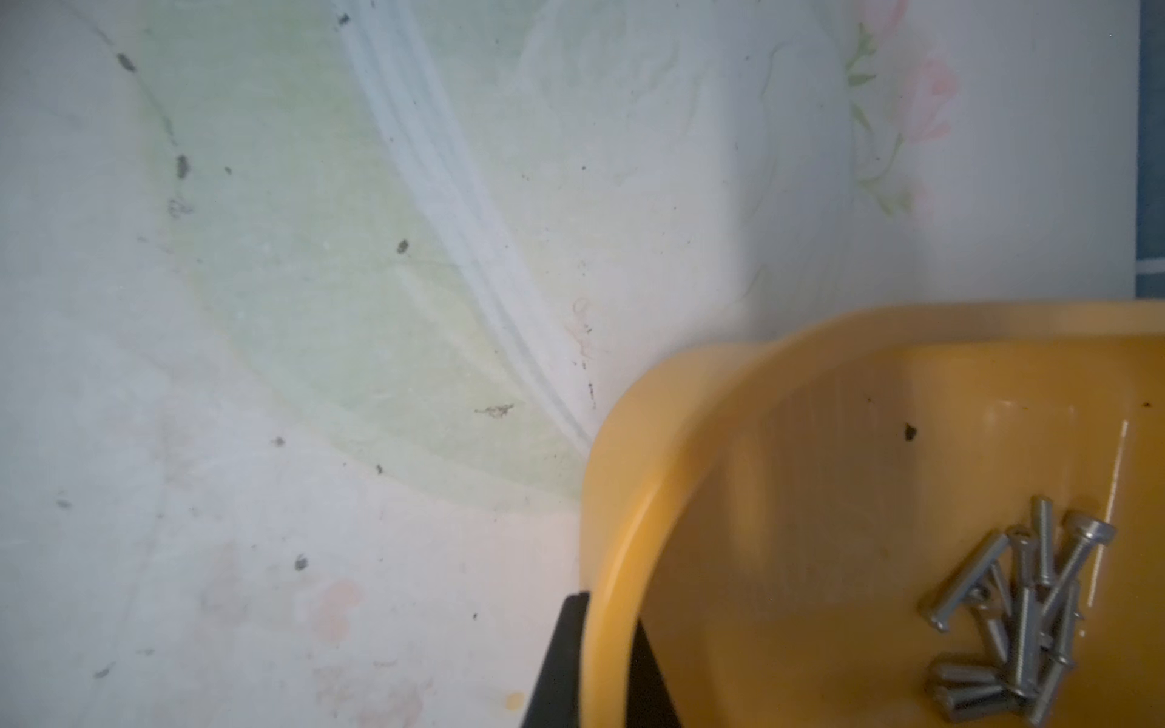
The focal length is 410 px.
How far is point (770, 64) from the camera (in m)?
0.13
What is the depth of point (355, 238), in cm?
10.5
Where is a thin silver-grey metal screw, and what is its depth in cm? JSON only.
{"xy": [992, 547], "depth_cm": 14.8}
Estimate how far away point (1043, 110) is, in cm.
16.3
